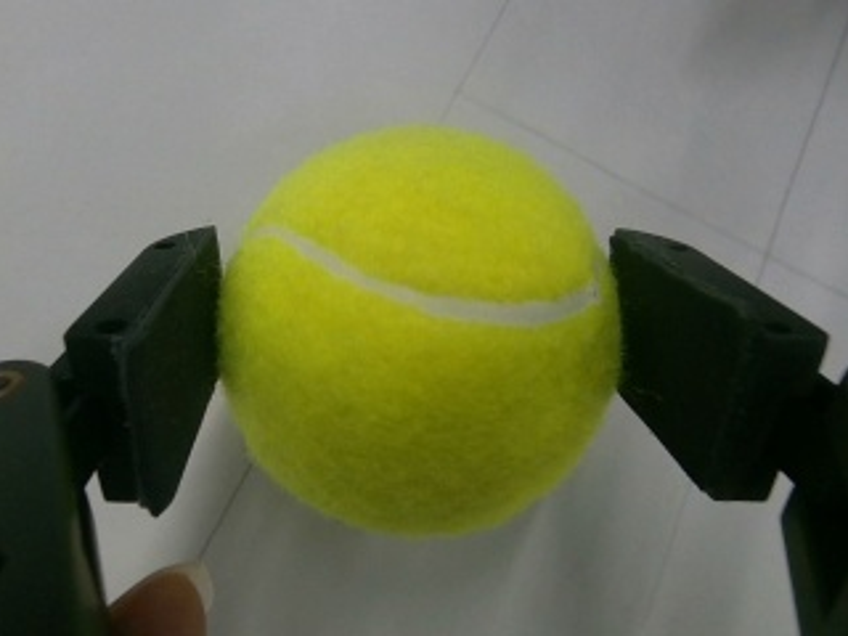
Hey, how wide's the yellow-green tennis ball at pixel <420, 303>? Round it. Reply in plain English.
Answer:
In reality, the yellow-green tennis ball at pixel <420, 303> is 6 cm wide.
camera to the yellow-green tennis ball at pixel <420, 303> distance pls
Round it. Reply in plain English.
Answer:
The range from the camera to the yellow-green tennis ball at pixel <420, 303> is 7 cm.
